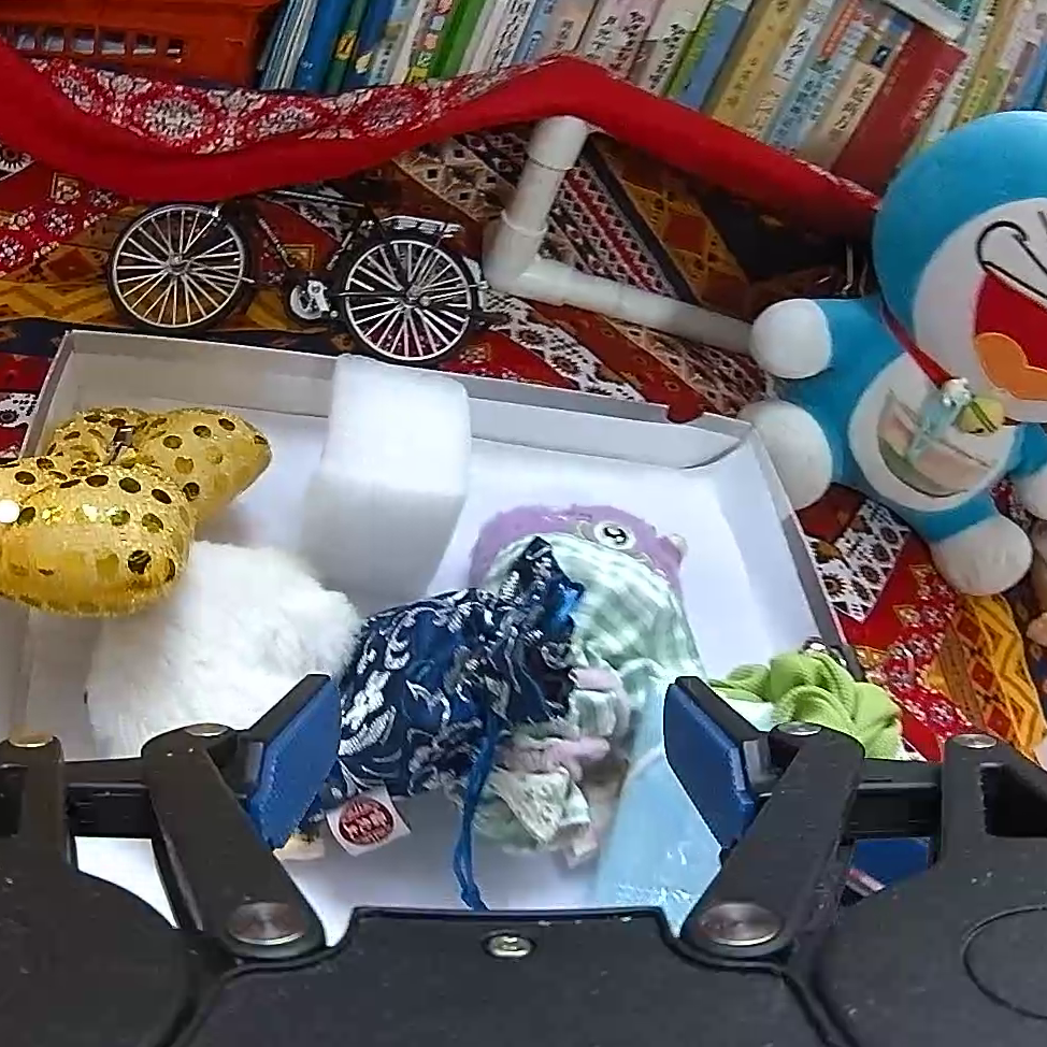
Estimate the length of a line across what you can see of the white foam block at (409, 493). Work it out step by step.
Actual span ~ 4.5 cm
Opposite edges: (317, 473), (463, 505)
Span in pixels = sqrt((463 - 317)**2 + (505 - 473)**2) = 149 px
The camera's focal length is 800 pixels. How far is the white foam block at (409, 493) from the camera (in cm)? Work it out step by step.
Distance = focal length * actual span / span in pixels = 800 * 4.5 / 149 = 24.2 cm
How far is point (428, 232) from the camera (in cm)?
37.7
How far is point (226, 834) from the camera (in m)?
0.07
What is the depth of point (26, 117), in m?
0.27
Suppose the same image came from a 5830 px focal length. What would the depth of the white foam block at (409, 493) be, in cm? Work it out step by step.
Distance = focal length * actual span / span in pixels = 5830 * 4.5 / 149 = 176.1 cm
